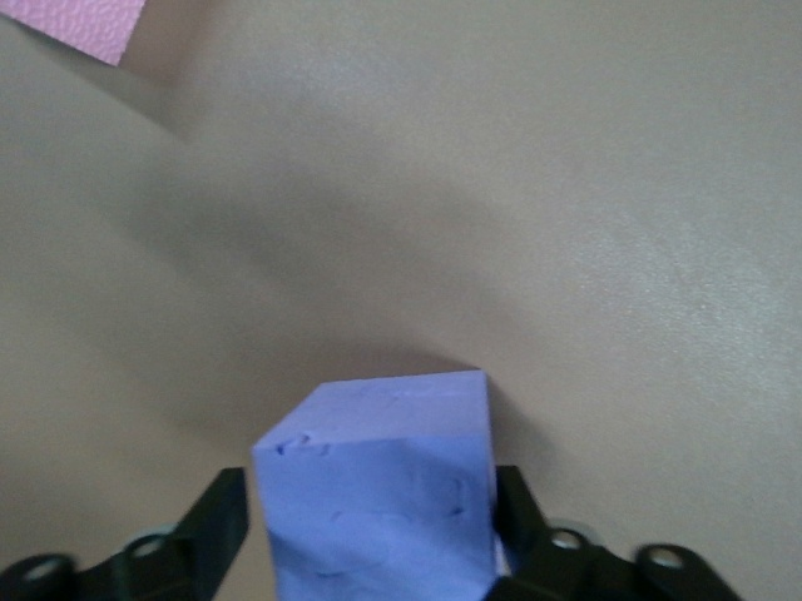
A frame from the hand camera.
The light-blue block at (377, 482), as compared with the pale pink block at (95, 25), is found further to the right in the image.
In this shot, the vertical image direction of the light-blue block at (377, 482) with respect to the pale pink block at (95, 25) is down.
